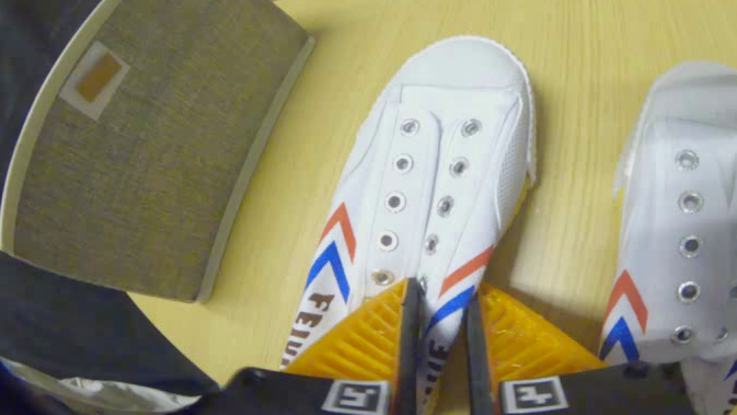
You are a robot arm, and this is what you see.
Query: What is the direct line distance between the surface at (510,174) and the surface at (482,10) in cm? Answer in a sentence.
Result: It comes to 17.2 cm.
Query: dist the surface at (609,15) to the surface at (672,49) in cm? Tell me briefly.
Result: Close to 5.3 cm.
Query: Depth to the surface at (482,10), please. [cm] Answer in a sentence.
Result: The depth is 21.5 cm.
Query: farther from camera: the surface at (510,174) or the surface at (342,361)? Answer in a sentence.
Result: That's the surface at (510,174).
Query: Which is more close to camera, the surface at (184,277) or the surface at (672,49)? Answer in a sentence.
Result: It's the surface at (672,49).
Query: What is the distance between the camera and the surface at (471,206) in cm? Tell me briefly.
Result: Roughly 13.5 cm.
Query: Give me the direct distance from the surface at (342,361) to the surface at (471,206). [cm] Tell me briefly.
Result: Straight line: 8.1 cm.
